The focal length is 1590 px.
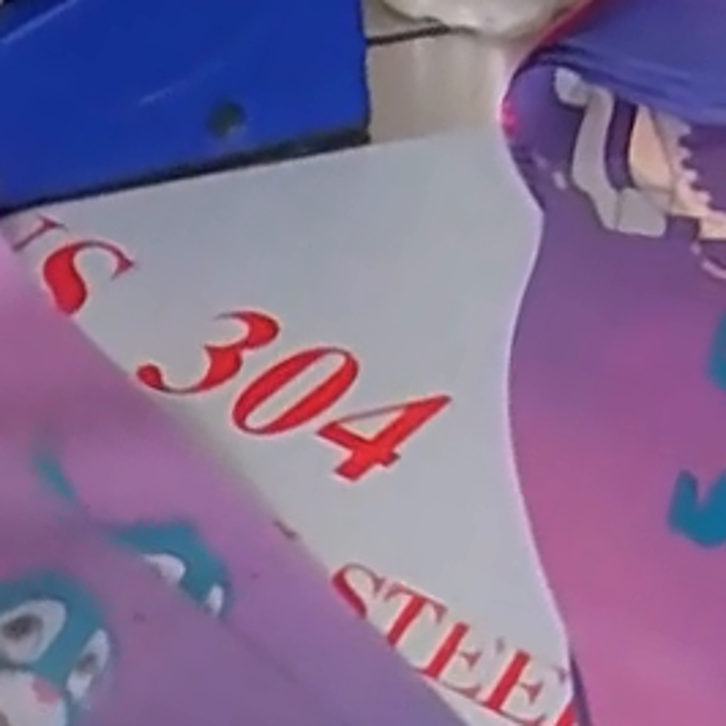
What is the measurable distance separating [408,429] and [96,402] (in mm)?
104

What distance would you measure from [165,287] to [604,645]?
0.655 feet

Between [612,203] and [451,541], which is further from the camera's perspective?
[612,203]

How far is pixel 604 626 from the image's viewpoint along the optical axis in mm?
476

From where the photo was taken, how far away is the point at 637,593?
482mm

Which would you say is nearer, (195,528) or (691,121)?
(195,528)

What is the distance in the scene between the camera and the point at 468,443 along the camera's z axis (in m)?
0.52

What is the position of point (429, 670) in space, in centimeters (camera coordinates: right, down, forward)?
(2.0, 9.0, 46.9)

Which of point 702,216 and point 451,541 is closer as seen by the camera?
point 451,541

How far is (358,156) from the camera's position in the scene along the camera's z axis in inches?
23.70

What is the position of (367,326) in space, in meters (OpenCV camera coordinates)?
(0.001, -0.013, 0.545)

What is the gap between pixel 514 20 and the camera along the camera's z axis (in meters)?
0.63

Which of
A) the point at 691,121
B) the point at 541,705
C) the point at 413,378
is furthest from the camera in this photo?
the point at 691,121

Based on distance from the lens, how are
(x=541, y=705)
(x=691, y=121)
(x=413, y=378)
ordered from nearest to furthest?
(x=541, y=705), (x=413, y=378), (x=691, y=121)

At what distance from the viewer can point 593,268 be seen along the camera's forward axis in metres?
0.56

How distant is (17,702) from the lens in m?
0.45

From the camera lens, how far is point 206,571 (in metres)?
0.49

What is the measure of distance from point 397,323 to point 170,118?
111 millimetres

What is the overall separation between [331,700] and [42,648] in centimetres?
8.5

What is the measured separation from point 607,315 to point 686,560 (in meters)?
0.10

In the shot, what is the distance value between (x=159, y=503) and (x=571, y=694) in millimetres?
140

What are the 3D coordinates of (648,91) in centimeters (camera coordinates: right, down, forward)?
(10.7, -10.2, 59.5)

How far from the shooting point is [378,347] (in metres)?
0.54
